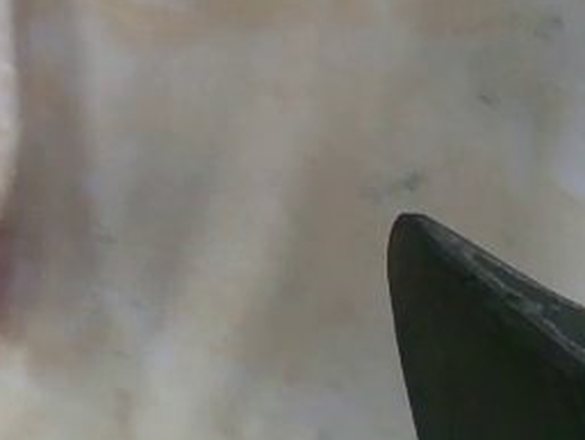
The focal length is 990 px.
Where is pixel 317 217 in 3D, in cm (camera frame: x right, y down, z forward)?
(0.4, -0.1, 18.3)

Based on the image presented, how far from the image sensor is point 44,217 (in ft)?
0.63

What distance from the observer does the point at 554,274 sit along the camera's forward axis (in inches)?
6.95

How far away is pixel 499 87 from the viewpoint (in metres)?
0.17

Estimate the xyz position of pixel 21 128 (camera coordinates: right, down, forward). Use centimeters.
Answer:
(-5.4, -1.8, 19.1)

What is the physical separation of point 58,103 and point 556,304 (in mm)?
109

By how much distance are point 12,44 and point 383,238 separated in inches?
3.18

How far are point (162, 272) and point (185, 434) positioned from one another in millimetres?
31

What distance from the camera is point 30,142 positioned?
191mm

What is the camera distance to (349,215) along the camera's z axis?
0.18 meters

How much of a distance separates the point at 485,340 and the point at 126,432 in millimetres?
101

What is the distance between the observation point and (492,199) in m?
0.18

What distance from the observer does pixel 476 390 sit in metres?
0.12

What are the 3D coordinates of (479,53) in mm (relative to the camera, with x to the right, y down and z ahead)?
(31, -29, 173)

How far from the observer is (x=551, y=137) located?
0.568 feet

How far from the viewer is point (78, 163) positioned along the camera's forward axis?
19.0cm
